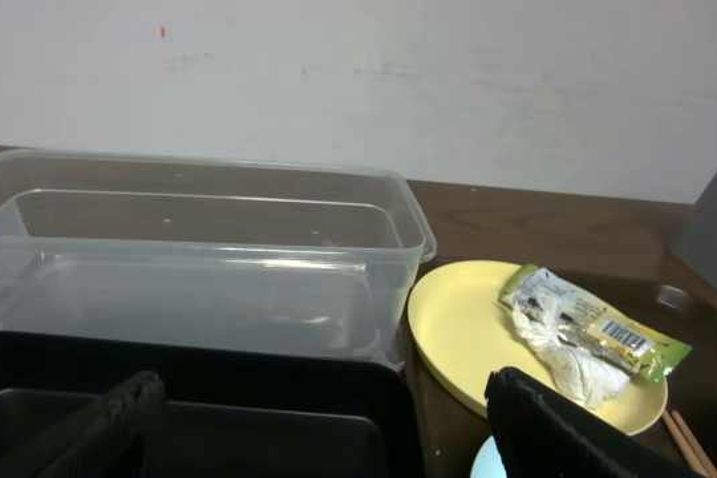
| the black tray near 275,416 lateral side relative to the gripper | Left. |
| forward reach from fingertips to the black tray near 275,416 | 12.4 cm. |
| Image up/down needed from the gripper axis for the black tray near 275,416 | Down. |
